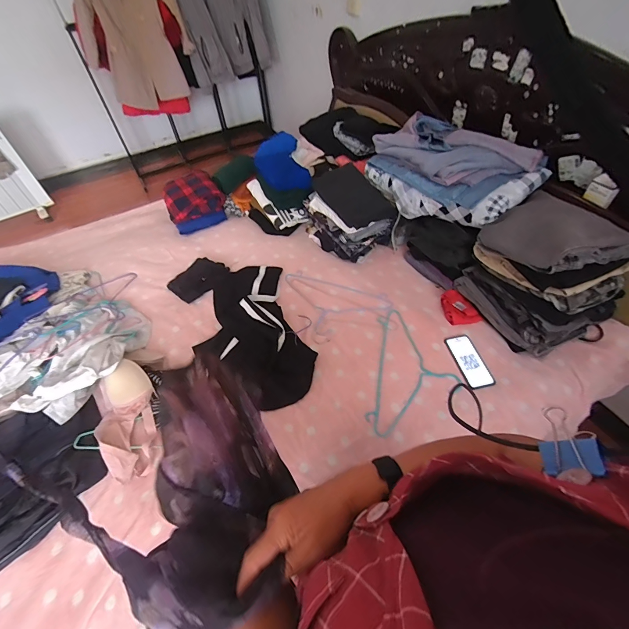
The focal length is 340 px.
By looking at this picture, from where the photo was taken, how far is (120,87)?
7.347ft

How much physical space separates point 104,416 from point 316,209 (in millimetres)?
994

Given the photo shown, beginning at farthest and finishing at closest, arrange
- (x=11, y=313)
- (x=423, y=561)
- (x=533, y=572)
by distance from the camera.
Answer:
(x=11, y=313)
(x=423, y=561)
(x=533, y=572)

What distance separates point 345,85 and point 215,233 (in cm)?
120.4

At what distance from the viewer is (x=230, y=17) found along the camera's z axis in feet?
7.085

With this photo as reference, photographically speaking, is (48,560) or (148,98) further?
(148,98)

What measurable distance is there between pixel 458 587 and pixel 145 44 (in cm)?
286.0

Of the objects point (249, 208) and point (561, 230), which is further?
point (249, 208)

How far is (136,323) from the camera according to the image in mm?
1089

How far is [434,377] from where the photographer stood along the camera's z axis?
943 mm

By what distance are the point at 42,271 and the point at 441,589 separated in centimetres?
153.6

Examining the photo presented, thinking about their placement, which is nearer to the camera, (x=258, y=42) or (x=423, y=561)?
(x=423, y=561)

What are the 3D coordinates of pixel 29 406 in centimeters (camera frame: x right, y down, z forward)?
(-73.0, 23.6, 86.8)

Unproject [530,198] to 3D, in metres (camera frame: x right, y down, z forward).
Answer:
(0.689, -0.371, 1.077)

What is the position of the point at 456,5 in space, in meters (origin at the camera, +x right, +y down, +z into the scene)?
(0.517, -1.120, 1.229)

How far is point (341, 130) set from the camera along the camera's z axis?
4.765 feet

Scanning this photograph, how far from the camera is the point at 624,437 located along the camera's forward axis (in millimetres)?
1233

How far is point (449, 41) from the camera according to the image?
4.088ft

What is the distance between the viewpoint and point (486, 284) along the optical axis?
3.343 ft

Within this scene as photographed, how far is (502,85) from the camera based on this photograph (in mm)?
1136

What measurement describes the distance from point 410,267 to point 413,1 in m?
1.120

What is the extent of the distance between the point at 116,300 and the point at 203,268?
12.62 inches

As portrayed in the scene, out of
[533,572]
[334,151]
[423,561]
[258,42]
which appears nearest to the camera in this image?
[533,572]
